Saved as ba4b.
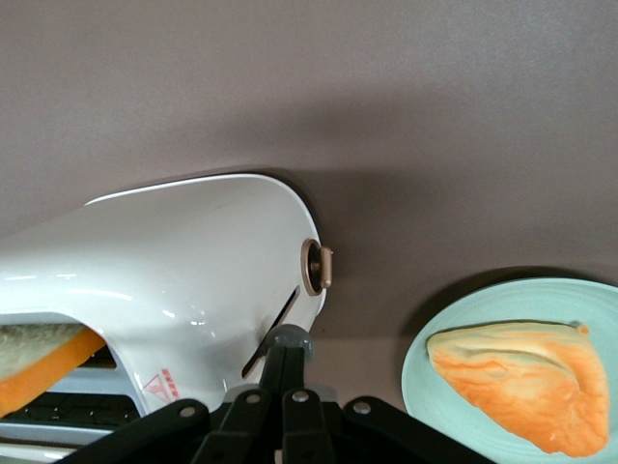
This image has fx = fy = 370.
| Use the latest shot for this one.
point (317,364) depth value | 0.345 m |
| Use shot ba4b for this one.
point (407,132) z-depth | 0.252 m |
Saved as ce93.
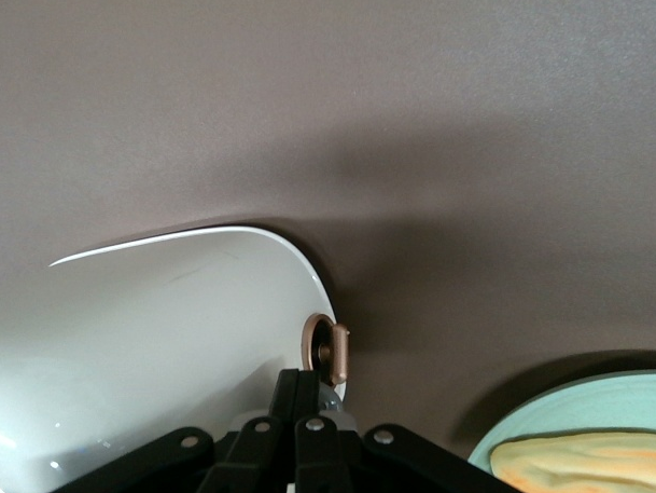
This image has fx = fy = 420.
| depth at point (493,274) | 0.212 m |
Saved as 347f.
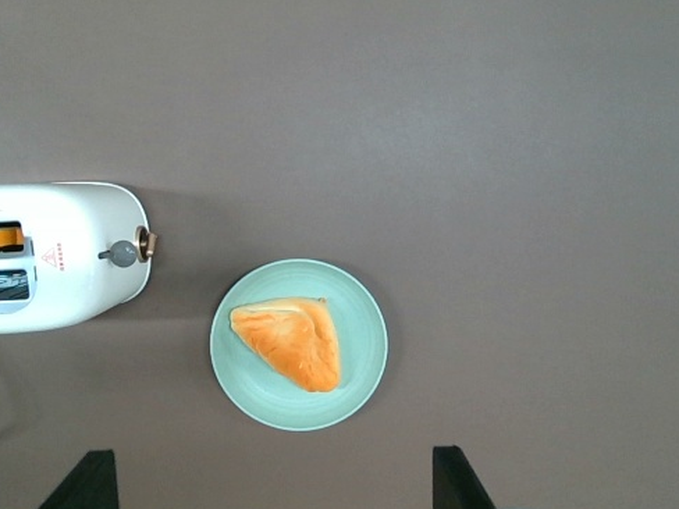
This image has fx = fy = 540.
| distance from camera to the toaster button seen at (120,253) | 0.463 m |
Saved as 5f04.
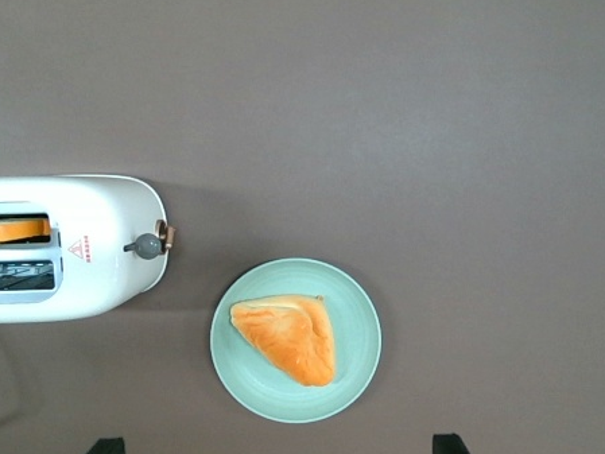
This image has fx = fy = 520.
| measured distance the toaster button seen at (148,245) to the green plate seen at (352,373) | 0.286 m |
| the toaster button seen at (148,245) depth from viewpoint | 0.488 m |
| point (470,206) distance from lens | 0.611 m |
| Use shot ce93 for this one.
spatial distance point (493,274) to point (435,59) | 0.109 m |
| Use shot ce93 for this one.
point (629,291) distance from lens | 0.194 m |
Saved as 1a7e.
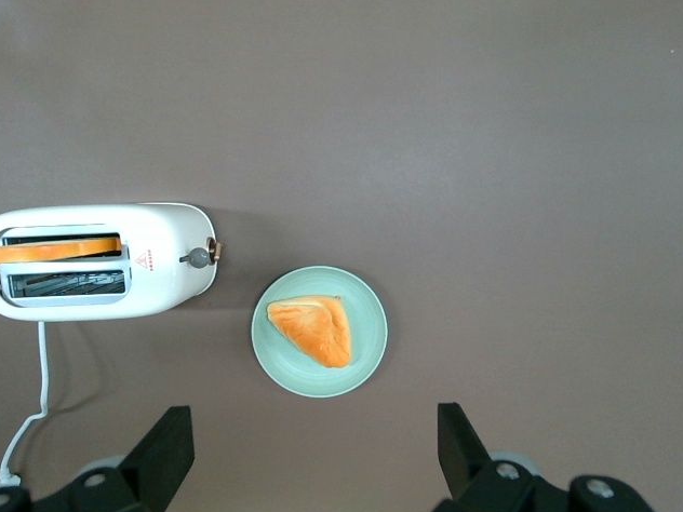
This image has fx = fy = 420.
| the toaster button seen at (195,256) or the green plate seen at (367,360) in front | the toaster button |
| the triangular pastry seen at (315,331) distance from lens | 0.587 m |
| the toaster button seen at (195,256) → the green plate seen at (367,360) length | 0.296 m |
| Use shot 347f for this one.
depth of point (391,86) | 0.593 m |
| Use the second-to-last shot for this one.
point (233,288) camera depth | 0.602 m |
